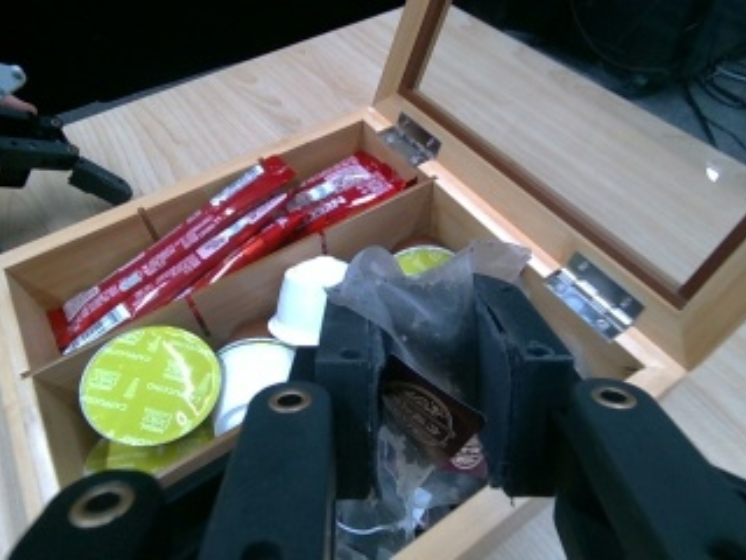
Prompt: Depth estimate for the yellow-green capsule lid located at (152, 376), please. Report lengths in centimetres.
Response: 20.6 cm

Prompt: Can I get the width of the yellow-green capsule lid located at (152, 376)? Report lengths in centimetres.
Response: 5.3 cm

